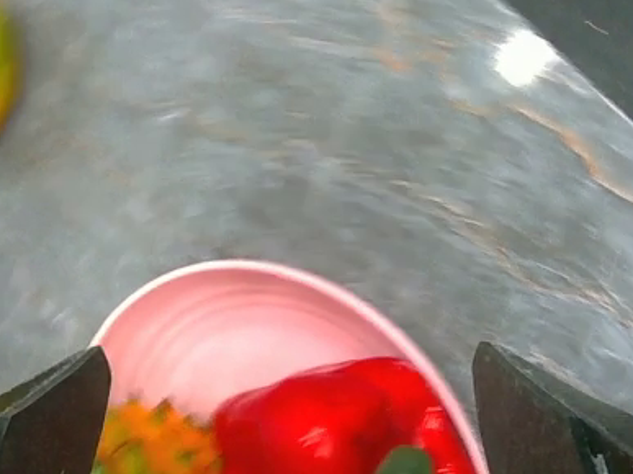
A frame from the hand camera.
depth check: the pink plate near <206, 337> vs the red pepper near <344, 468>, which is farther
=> The more distant is the pink plate.
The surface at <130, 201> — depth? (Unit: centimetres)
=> 30.3 centimetres.
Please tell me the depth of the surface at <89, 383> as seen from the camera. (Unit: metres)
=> Somewhere near 0.131 metres.
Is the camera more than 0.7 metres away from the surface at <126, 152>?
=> no
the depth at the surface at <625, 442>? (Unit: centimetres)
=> Depth: 8.8 centimetres.
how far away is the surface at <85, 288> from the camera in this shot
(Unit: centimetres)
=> Its depth is about 31.8 centimetres.
